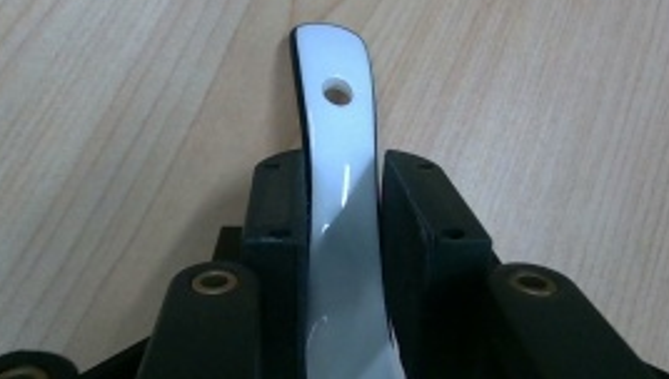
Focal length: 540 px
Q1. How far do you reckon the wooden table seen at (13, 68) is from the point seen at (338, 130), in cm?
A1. About 7.0 cm.

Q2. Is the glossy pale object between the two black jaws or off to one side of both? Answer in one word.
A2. Between

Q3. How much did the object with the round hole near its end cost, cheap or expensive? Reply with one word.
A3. Unknown

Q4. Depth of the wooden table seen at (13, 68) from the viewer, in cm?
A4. About 10.8 cm.

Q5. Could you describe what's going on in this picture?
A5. A black robotic gripper has its two jaws on either side of a glossy, pale piece with a rounded end and a small hole through it. Behind them is a light surface with a wood-grain pattern.

